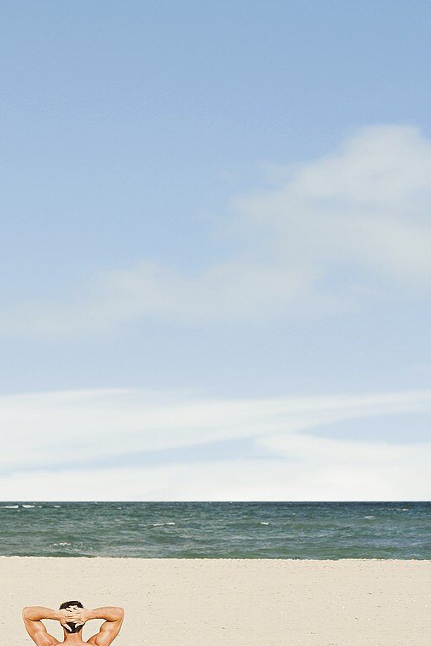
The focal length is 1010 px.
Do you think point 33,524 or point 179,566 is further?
point 33,524

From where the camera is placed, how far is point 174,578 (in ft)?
78.2

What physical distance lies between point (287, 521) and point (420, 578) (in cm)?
4067

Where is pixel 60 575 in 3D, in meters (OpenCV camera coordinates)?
(-3.71, 6.07, 24.30)

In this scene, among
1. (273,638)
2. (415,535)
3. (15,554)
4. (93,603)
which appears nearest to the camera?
(273,638)

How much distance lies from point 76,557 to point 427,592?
14897mm

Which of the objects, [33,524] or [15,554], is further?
[33,524]

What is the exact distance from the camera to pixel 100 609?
30.9 ft

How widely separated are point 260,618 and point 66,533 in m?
31.3

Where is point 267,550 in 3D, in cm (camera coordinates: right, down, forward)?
(196, 853, 3799)

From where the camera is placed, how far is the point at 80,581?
75.6ft

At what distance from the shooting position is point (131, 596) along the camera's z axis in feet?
66.6

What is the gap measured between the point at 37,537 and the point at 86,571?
64.4 ft

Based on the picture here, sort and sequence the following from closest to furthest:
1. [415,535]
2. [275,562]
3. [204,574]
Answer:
[204,574] → [275,562] → [415,535]

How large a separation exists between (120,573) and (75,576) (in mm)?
1330

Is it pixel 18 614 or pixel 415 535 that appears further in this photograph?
pixel 415 535

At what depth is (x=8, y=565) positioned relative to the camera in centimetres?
2721

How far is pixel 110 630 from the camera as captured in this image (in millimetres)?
9565

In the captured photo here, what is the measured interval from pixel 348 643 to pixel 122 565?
45.3ft

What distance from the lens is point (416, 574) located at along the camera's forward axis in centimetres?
2537

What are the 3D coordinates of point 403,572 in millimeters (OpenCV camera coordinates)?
(4776, 6353, 25843)

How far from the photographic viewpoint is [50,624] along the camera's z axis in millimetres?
17037

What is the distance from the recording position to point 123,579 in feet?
77.4
